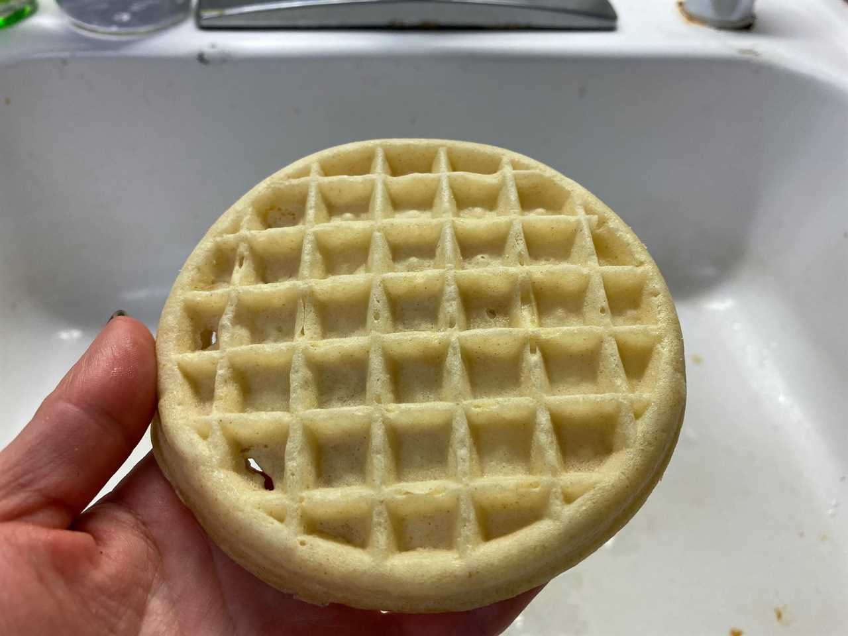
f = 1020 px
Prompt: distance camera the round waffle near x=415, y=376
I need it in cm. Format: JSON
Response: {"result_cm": 19.6}

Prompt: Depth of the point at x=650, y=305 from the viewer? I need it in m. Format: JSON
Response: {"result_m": 0.203}

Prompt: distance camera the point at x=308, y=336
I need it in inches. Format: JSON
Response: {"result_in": 7.8}

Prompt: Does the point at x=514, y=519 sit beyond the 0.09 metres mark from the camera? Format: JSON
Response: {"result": true}

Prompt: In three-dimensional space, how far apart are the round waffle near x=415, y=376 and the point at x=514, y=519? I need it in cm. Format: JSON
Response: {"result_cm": 3.4}

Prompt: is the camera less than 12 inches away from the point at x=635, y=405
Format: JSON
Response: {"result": true}

